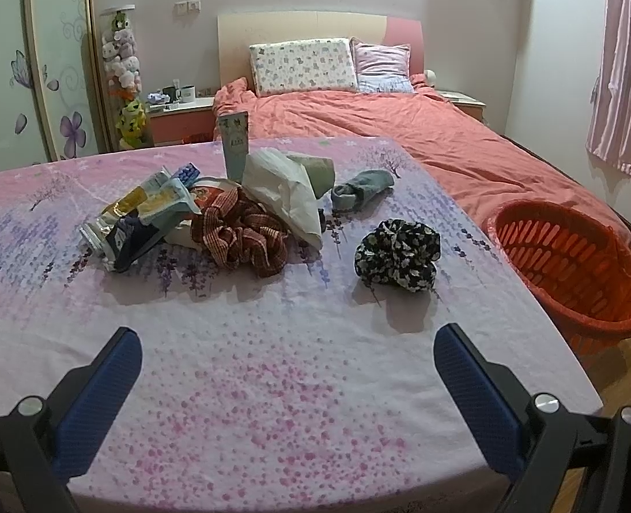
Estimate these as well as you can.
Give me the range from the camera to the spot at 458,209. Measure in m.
approx. 0.426 m

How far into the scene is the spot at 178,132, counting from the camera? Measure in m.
approx. 1.961 m

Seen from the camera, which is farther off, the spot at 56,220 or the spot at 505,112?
the spot at 505,112

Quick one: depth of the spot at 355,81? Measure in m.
approx. 2.066 m

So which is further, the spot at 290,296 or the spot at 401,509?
the spot at 290,296

